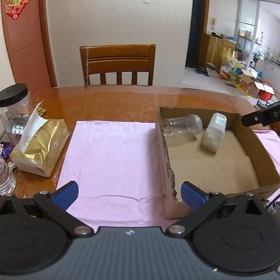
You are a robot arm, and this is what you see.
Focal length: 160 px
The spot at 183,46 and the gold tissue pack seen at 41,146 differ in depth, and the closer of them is the gold tissue pack seen at 41,146.
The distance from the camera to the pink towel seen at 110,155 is thirty-five centimetres.
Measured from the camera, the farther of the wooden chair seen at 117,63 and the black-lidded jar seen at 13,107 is the wooden chair.
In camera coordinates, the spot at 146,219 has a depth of twenty-five centimetres.
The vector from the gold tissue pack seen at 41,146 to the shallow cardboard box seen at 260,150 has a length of forty-nine centimetres.
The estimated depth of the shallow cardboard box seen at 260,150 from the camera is thirty centimetres.
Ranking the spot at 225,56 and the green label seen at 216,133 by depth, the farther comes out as the spot at 225,56.
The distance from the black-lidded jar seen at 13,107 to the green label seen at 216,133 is forty-seven centimetres.
